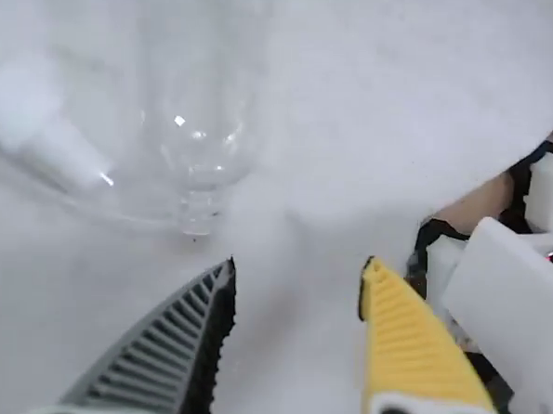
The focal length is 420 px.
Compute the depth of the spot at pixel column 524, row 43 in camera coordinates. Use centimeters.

about 16.7cm

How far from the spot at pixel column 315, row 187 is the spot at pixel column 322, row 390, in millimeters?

about 113mm

